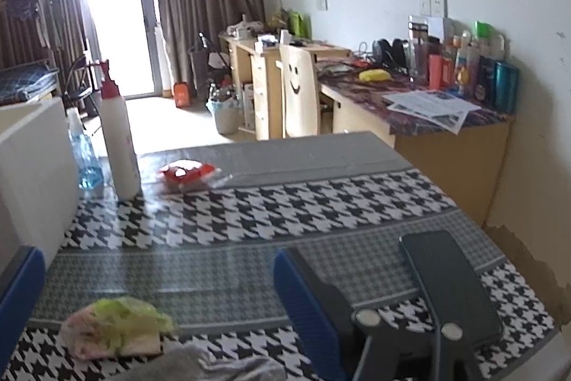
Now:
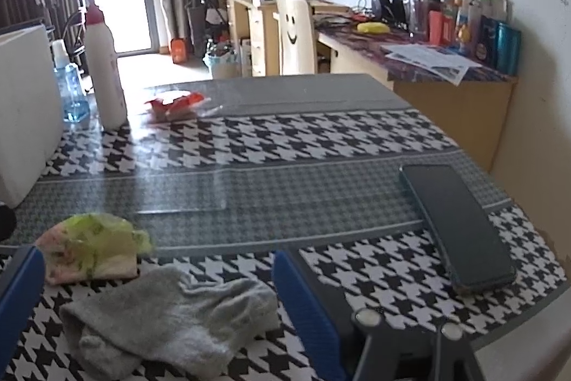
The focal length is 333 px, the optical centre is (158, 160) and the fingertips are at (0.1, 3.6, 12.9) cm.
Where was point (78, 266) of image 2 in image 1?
[107, 344]
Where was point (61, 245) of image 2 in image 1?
[90, 326]
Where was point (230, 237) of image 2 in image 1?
[243, 314]
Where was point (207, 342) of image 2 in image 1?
out of view
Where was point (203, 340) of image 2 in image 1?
out of view
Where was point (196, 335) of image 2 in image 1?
out of view
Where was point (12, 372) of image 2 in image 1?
out of view
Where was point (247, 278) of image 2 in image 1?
[259, 355]
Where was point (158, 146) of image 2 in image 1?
[172, 221]
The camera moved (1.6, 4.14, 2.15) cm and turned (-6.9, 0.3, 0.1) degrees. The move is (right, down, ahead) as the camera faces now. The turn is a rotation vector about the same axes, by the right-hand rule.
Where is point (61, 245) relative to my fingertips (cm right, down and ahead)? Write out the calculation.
Match in image 1: (90, 326)
Lens distortion: too large to triangulate
Depth ≈ 23.3 cm
Right of the camera ≈ -7.2 cm
Down from the camera ≈ 6.3 cm
Offset = (right, down, depth) - fingertips = (-7.2, 6.3, 23.3) - (0.1, 3.6, 12.9) = (-7.3, 2.7, 10.4) cm
If I closed now, would that point be between the fingertips? no
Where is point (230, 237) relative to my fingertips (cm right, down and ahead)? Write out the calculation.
Match in image 1: (243, 314)
Lens distortion: too large to triangulate
Depth ≈ 25.3 cm
Right of the camera ≈ 5.6 cm
Down from the camera ≈ 6.0 cm
Offset = (right, down, depth) - fingertips = (5.6, 6.0, 25.3) - (0.1, 3.6, 12.9) = (5.5, 2.4, 12.4) cm
If I closed now, would that point be between the fingertips? no
